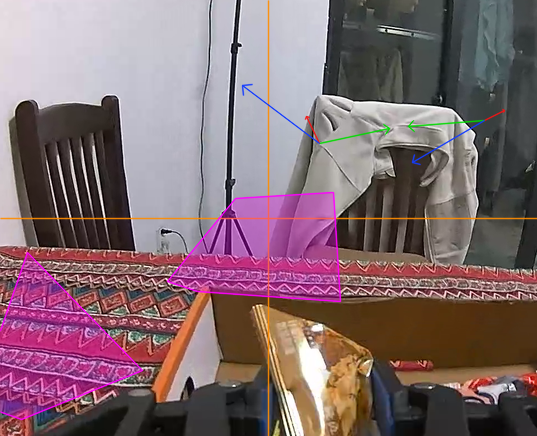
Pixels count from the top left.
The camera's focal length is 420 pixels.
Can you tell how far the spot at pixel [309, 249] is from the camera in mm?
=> Roughly 1170 mm.
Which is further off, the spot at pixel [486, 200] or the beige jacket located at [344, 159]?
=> The spot at pixel [486, 200].
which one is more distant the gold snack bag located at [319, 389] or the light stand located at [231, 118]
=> The light stand.
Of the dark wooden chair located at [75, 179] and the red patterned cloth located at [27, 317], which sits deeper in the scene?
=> The dark wooden chair.
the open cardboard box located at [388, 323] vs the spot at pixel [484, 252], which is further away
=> The spot at pixel [484, 252].
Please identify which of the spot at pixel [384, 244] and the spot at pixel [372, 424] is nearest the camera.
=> The spot at pixel [372, 424].
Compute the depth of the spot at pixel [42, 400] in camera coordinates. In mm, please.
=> Roughly 265 mm.
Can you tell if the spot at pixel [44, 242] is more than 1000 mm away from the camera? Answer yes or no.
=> No.
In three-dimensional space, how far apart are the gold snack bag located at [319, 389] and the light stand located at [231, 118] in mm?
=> Roughly 1597 mm.
